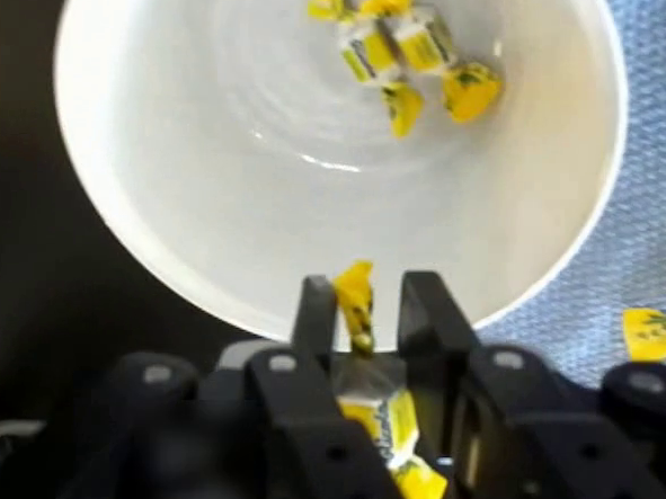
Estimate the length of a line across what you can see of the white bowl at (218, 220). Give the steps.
Physical size: about 15.5 cm
Edge pixels: (55, 97), (627, 97)
Size in pixels = 627 - 55 = 572 px
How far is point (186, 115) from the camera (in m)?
0.28
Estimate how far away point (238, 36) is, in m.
0.29
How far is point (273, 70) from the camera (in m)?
0.30
